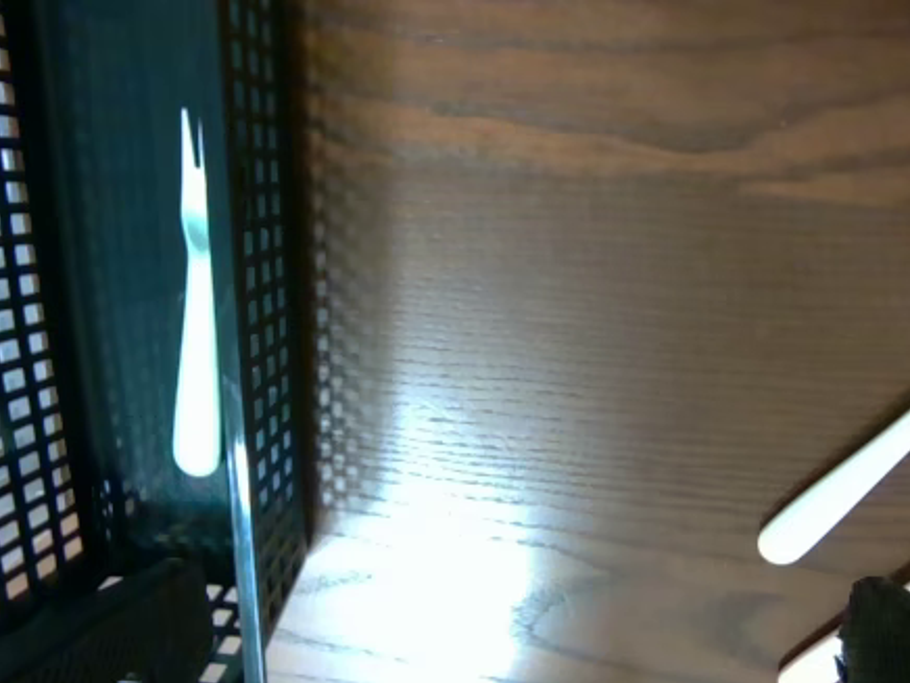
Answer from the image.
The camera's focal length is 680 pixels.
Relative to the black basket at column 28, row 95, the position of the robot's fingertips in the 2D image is lower.
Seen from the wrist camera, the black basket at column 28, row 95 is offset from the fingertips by 0.197 meters to the left.
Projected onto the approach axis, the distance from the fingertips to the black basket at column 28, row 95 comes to 0.216 meters.
